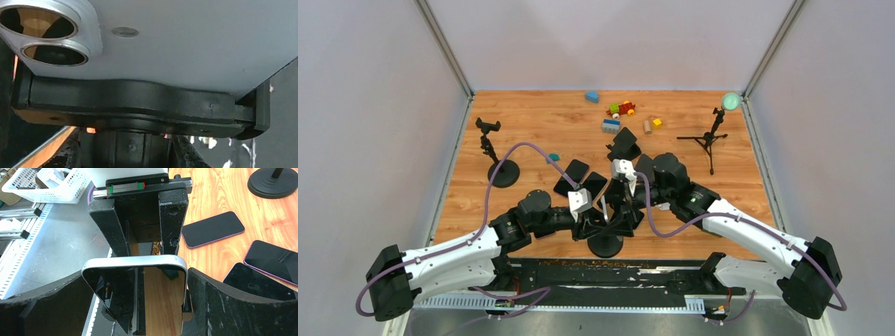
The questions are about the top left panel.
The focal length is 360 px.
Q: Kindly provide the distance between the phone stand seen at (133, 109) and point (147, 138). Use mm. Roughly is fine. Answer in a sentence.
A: They're about 17 mm apart.
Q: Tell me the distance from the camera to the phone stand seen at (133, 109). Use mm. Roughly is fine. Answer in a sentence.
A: I'd estimate 105 mm.
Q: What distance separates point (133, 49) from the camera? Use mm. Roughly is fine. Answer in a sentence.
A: I'd say 83 mm.
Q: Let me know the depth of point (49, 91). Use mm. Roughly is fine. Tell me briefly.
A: 105 mm from the camera.
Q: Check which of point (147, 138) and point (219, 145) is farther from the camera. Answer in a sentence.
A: It would be point (219, 145).
